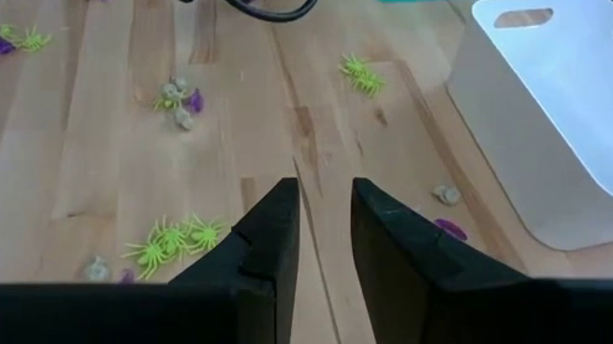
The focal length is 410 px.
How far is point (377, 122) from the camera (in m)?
0.347
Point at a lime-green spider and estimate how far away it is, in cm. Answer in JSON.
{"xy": [204, 232], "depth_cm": 27.4}
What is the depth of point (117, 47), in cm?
38.0
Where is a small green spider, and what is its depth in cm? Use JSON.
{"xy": [152, 255], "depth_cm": 26.2}
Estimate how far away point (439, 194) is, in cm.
30.6
